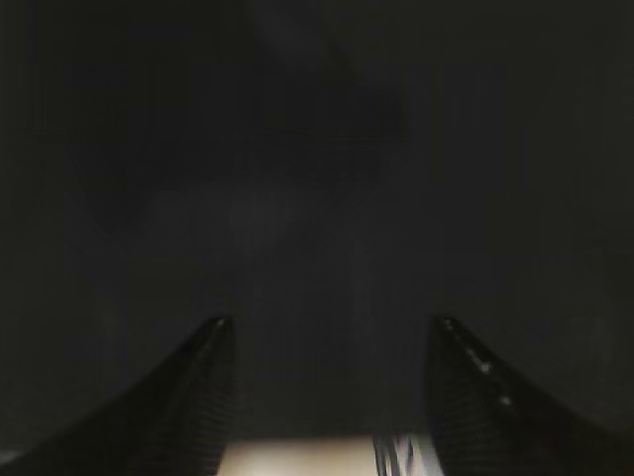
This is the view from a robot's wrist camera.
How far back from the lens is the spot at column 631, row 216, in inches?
7.7 inches
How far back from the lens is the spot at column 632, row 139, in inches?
7.4 inches
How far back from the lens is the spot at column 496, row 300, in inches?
8.1 inches
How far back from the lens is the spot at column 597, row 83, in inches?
7.3 inches
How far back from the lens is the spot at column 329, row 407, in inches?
8.8 inches
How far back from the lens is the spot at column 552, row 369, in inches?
8.3 inches
